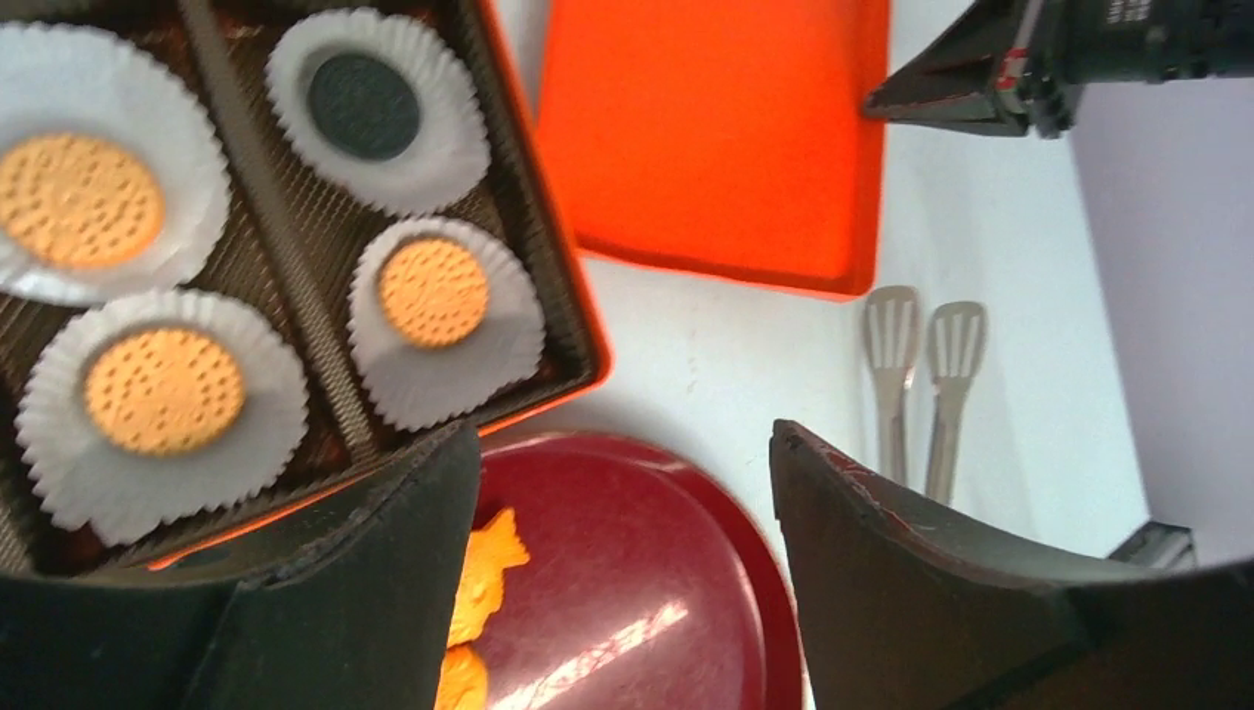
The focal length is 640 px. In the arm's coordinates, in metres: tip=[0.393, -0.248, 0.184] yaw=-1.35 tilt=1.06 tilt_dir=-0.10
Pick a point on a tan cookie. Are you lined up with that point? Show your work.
Tan cookie: pixel (80, 191)
Spot straight below the gripper: (458, 426)
Offset right in the picture ≈ -0.139 m
Offset up in the picture ≈ 0.085 m
Picture right, in the arm's axes = (cos(yaw), sin(yaw)) = (cos(-1.35), sin(-1.35)) = (0.219, -0.976)
Picture up, in the arm's axes = (-sin(yaw), cos(yaw)) = (0.976, 0.219)
Move = offset right * picture right + offset up * picture up = -0.139 * (0.219, -0.976) + 0.085 * (0.976, 0.219) = (0.053, 0.154) m
Goal = tip + move = (0.393, -0.248) + (0.053, 0.154) = (0.446, -0.094) m
Length of the move = sqrt(0.053^2 + 0.154^2) = 0.163 m
Lined up (within 0.02 m)? 0.163 >= 0.02, so no
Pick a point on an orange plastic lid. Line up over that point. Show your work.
Orange plastic lid: pixel (712, 148)
Spot straight below the gripper: (458, 426)
Offset right in the picture ≈ 0.140 m
Offset up in the picture ≈ 0.157 m
Picture right, in the arm's axes = (cos(yaw), sin(yaw)) = (cos(-1.35), sin(-1.35)) = (0.219, -0.976)
Picture up, in the arm's axes = (-sin(yaw), cos(yaw)) = (0.976, 0.219)
Move = offset right * picture right + offset up * picture up = 0.140 * (0.219, -0.976) + 0.157 * (0.976, 0.219) = (0.184, -0.102) m
Goal = tip + move = (0.393, -0.248) + (0.184, -0.102) = (0.577, -0.350) m
Length of the move = sqrt(0.184^2 + (-0.102)^2) = 0.210 m
Lined up already (within 0.02 m)? 0.210 >= 0.02, so no
